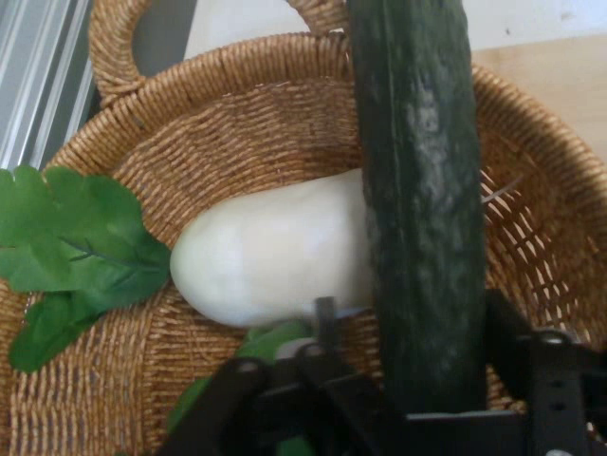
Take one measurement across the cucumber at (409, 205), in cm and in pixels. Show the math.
Actual size ≈ 3.5 cm
Edge pixels: (367, 209), (480, 199)
Size in the image = √((480 - 367)² + (209 - 199)²) = 113 px
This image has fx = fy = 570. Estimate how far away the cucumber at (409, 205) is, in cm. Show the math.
Depth = focal length × actual size / size in the image = 570 × 3.5 / 113 = 17.7 cm
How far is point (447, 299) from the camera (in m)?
0.17
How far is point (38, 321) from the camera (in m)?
0.25
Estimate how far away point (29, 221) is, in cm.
23.9
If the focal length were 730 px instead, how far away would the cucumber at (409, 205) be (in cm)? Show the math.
Depth = focal length × actual size / size in the image = 730 × 3.5 / 113 = 22.6 cm
